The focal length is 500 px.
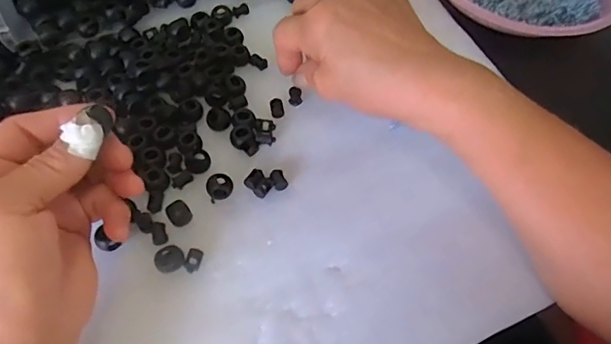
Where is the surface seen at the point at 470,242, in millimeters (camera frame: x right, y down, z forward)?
(106, 45, 320)

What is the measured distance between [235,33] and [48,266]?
24.3 cm

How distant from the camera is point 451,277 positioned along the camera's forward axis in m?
0.312

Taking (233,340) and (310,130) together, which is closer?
(233,340)

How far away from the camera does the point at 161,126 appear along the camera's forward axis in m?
0.356

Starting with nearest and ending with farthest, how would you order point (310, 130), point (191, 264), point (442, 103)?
point (442, 103)
point (191, 264)
point (310, 130)

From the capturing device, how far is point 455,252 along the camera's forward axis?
31.9 cm

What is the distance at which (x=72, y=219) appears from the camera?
278 millimetres

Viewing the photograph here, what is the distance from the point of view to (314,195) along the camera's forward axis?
1.118ft

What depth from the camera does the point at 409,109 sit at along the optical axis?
28.6cm

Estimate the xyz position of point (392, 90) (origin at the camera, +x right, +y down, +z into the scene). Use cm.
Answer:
(4.9, -4.6, 28.3)

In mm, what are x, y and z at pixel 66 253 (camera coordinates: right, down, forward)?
(-121, 42, 252)

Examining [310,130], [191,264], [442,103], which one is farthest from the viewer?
[310,130]

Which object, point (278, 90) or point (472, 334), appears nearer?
point (472, 334)

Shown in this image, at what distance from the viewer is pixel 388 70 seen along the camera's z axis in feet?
0.915

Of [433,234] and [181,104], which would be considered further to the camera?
[181,104]

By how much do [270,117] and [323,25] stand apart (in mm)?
102

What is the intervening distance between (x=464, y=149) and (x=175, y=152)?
0.192 m

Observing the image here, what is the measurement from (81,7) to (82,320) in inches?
10.32

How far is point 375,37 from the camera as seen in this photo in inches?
11.04

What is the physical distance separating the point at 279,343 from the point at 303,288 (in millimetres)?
37

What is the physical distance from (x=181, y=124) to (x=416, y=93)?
171 mm

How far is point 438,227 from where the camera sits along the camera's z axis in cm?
32.6
